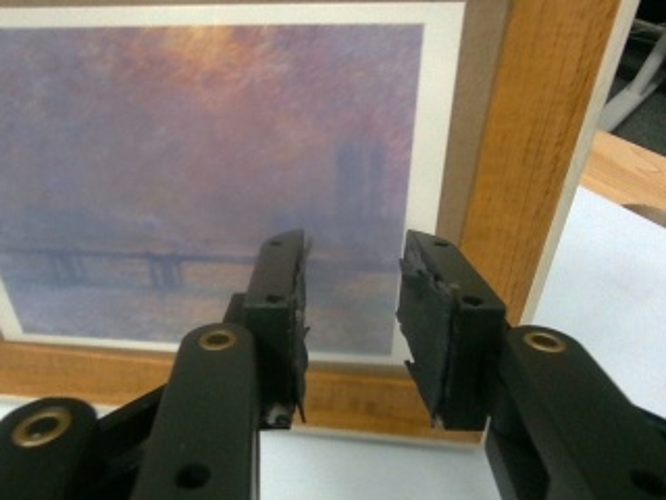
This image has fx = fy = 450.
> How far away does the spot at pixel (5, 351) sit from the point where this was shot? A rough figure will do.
Seen from the camera, the spot at pixel (5, 351) lies at a depth of 178 mm.
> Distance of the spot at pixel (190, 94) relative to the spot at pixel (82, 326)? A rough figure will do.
The Euclidean distance from the spot at pixel (82, 326) to the spot at pixel (190, 94) measures 105 mm.
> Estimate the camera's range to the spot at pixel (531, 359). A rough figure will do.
The spot at pixel (531, 359) sits 67 mm from the camera.
